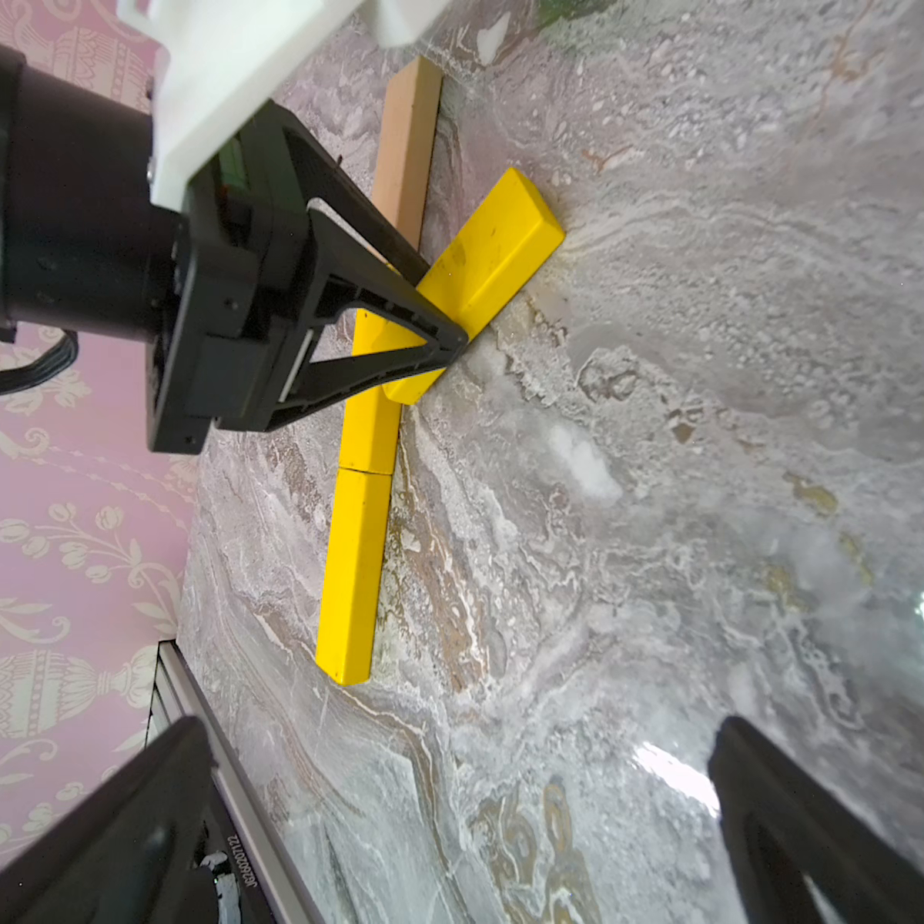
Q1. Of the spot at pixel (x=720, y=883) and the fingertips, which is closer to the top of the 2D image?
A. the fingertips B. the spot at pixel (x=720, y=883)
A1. A

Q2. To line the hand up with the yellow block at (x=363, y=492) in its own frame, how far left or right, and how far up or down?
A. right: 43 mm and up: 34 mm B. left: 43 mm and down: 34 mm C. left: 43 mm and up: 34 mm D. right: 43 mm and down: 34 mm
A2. B

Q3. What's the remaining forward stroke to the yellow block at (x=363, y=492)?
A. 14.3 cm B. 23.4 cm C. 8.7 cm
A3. A

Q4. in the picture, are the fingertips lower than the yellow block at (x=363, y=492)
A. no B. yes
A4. B

